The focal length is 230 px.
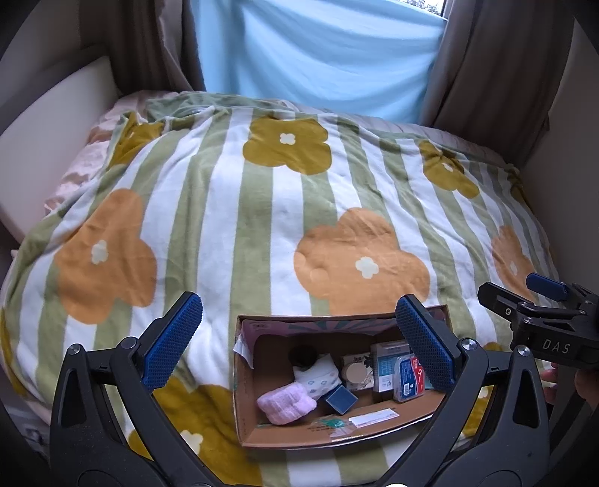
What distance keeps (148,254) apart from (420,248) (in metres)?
0.60

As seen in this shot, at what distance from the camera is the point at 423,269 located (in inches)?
18.24

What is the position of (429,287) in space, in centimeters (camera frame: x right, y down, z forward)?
(27.9, 11.5, 43.6)

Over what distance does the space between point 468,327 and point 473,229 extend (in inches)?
12.69

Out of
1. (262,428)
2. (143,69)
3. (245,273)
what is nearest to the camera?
(262,428)

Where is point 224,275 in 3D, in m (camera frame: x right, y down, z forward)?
(-0.142, 0.077, 0.410)

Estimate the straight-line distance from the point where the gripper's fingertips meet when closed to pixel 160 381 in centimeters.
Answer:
8.9

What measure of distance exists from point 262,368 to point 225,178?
42.4 centimetres

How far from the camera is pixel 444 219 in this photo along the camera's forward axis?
56.3 cm

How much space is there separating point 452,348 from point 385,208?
537 millimetres

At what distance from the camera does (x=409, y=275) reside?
452 mm

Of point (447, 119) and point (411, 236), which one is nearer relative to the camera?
point (411, 236)

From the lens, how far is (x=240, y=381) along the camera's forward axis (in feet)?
0.81

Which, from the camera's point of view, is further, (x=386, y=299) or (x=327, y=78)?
(x=327, y=78)

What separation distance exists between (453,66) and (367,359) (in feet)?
3.30

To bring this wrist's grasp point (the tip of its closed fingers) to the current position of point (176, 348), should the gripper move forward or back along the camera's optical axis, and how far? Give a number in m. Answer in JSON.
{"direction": "back", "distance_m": 0.049}

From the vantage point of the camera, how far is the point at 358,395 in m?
0.32

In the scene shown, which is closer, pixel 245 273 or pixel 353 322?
pixel 353 322

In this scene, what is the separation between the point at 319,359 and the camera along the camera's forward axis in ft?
1.11

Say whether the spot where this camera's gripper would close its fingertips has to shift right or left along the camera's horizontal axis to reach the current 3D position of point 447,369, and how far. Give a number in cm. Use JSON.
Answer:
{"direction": "right", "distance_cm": 5.3}

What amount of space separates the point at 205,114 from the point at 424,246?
29.79 inches

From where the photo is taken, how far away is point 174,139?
56.1 cm

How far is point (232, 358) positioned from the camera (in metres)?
0.33

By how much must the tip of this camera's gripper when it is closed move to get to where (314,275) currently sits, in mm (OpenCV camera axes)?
(27, 44, 313)

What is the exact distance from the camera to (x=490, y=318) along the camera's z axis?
379 millimetres

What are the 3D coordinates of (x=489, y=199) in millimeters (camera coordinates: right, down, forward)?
(708, -130, 643)

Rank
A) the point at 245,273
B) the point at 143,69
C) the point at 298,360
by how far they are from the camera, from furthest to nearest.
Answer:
the point at 143,69 → the point at 245,273 → the point at 298,360
